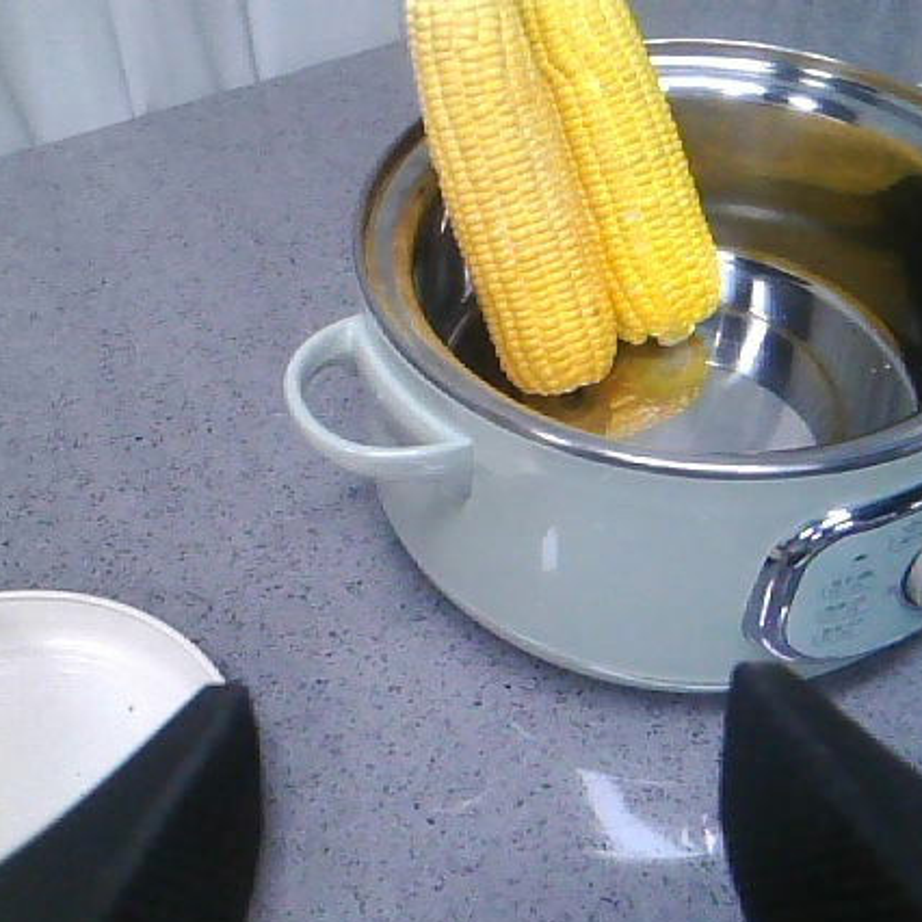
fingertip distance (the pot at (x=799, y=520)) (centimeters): 19.7
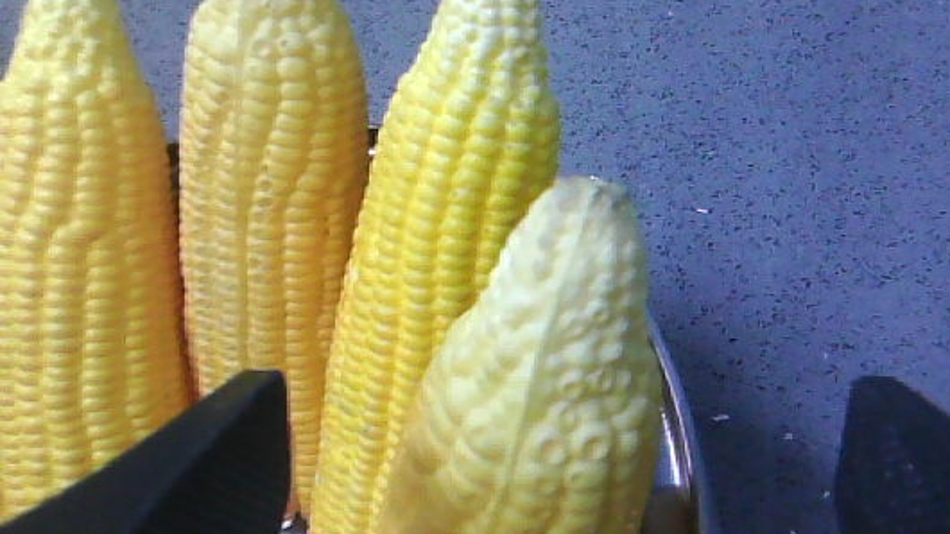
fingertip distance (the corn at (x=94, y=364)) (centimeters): 15.5
